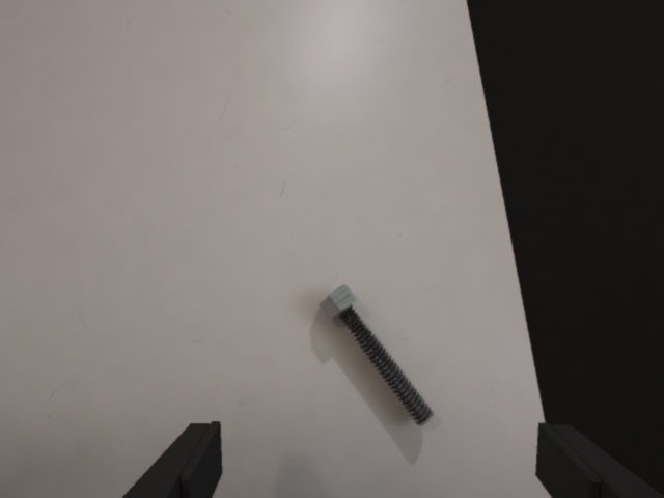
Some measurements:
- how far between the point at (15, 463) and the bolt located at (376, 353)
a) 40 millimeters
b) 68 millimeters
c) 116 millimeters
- c
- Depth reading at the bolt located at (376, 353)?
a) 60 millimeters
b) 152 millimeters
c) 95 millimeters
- b
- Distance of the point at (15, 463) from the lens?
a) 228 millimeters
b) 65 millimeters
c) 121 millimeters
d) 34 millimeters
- c
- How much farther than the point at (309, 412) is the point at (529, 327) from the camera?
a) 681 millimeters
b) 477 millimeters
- b
